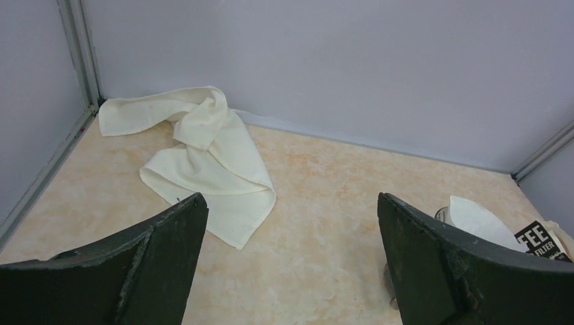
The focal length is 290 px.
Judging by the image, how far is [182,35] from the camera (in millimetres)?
577

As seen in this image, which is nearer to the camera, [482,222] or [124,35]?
[482,222]

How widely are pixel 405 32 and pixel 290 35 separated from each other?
0.24 metres

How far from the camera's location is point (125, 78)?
63.3 centimetres

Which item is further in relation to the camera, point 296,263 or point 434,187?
point 434,187

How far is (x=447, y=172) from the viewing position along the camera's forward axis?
79.6cm

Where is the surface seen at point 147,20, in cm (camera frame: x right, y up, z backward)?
(-27.6, 27.1, -55.3)

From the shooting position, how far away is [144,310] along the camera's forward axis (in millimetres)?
86

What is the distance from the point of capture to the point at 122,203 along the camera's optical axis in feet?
1.55

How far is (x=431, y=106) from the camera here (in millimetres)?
731

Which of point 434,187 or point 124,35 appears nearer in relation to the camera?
point 124,35

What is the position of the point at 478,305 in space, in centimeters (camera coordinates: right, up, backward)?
(4.5, -3.4, -6.9)

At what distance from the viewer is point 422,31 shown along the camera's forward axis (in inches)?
23.51

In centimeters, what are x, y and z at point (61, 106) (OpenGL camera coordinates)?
(-43.4, 10.6, -54.5)

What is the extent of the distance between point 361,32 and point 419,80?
193mm

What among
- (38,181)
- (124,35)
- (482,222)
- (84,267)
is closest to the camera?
(84,267)

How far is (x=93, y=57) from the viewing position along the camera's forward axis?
0.59 metres

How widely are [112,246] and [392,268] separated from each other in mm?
108

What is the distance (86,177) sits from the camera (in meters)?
0.49

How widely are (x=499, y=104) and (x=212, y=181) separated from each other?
72.7 centimetres

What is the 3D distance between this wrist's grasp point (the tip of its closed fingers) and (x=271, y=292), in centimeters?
34.1

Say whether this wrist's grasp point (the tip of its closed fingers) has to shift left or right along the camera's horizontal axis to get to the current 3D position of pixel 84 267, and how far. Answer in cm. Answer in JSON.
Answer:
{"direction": "left", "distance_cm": 4.4}

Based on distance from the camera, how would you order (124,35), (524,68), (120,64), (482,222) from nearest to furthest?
1. (482,222)
2. (124,35)
3. (120,64)
4. (524,68)

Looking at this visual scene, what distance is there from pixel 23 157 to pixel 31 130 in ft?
0.16

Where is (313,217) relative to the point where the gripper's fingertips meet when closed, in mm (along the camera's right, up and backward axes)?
(42, -85, -413)

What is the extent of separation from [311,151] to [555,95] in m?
0.64

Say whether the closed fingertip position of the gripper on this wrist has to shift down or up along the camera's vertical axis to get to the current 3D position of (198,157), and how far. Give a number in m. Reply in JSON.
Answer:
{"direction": "up", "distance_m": 0.029}
